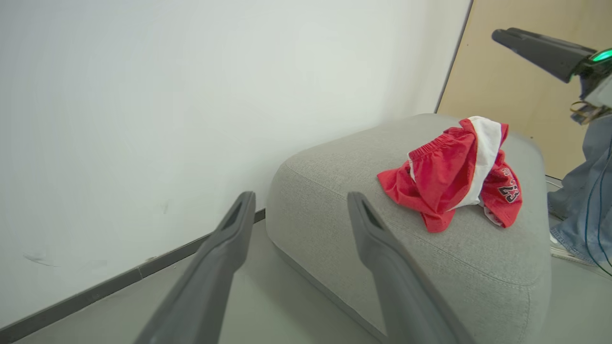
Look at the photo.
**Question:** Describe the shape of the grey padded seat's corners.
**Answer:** rounded

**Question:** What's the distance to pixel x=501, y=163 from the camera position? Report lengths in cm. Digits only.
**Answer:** 38.8

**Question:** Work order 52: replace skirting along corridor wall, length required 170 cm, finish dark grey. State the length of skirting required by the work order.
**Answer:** The work order requires 170 cm of skirting.

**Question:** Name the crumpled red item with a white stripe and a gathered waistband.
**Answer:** a pair of shorts

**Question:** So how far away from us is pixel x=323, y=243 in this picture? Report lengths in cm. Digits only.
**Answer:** 50.9

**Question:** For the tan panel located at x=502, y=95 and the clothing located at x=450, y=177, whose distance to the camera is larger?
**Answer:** tan panel

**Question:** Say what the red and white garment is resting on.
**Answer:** a grey upholstered seat

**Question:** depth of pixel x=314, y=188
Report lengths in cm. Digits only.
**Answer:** 51.8

